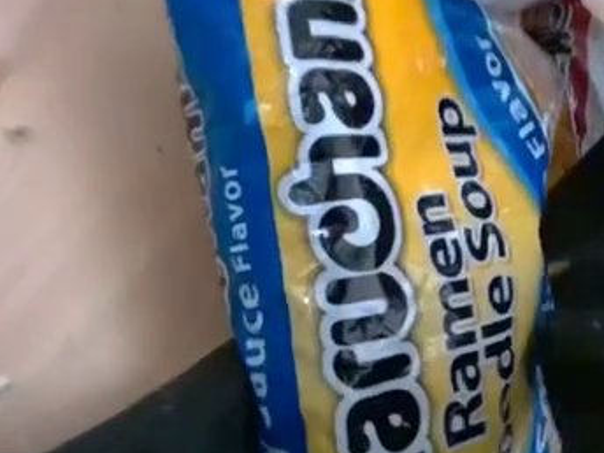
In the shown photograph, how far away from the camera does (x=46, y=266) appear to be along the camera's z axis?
8.4 cm

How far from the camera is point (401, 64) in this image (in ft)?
0.280

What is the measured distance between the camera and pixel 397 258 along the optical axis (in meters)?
0.080

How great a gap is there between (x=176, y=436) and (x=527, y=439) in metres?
0.060

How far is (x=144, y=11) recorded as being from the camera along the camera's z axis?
10.5cm

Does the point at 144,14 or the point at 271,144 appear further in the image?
the point at 144,14

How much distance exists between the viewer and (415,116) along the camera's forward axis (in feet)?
0.278

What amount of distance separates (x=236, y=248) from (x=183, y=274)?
0.070 feet

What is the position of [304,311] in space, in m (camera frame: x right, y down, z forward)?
(0.001, 0.012, 0.077)

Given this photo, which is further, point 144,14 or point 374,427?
point 144,14

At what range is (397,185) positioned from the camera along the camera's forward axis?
0.270ft

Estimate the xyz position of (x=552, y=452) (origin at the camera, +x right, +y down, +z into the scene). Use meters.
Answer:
(0.046, 0.041, 0.099)

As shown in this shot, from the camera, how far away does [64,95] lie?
0.302ft

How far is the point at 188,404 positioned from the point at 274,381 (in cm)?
1.2

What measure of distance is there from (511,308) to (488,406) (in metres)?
0.016

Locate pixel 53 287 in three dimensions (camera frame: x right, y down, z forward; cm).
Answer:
(-3.5, 0.9, 8.4)

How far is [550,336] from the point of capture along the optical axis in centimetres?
9.3

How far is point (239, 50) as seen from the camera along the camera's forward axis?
78 millimetres

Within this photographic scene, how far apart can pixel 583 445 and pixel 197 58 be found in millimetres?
80
